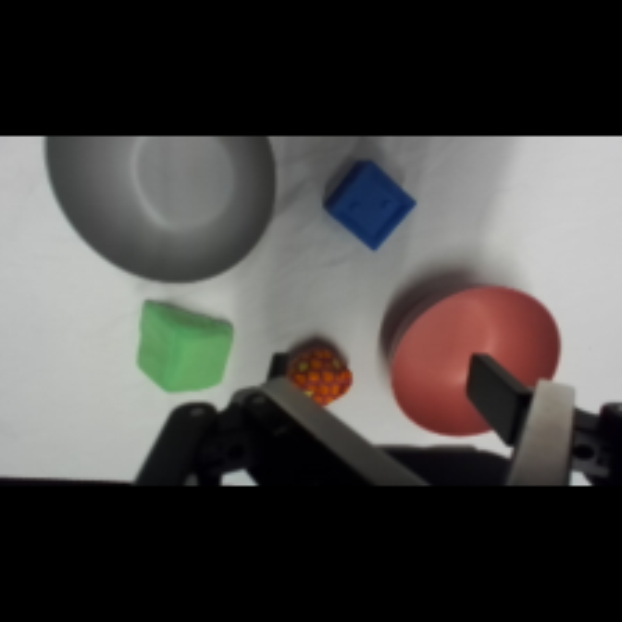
[request] What's the range from the camera to the grey metallic bowl located at (159, 201)? A rough figure will do. Spell it out.
[reply] Thirty-three centimetres.
[request] Find the depth of the light green block located at (184, 345). A rough figure will do. Spell it out.
[reply] Thirty-four centimetres.
[request] Estimate depth: the pink bowl located at (437, 354). A rough figure will do. Spell it out.
[reply] Forty centimetres.
[request] Guess how far the blue cube located at (370, 204) is from the lens. A rough figure will do. Spell it out.
[reply] Thirty centimetres.
[request] Compute the depth of the spot at pixel (495, 440) in camera coordinates. A rough figure will do. Spell it out.
[reply] Forty-six centimetres.
[request] Estimate, in the real 3D scene, the distance from the blue cube located at (370, 204) to the light green block located at (184, 345). A rough figure will do. Spell it out.
[reply] Twenty-two centimetres.
